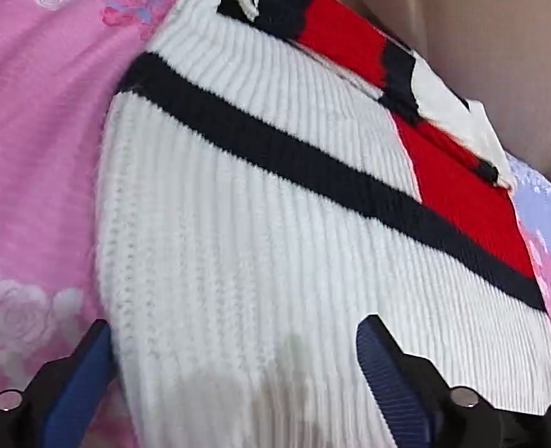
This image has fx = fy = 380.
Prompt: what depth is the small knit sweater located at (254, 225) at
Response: roughly 170 mm

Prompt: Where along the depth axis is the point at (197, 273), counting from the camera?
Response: roughly 139 mm

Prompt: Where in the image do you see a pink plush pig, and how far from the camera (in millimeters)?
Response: There isn't a pink plush pig in this view.

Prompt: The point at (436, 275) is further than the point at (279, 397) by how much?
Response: roughly 108 mm

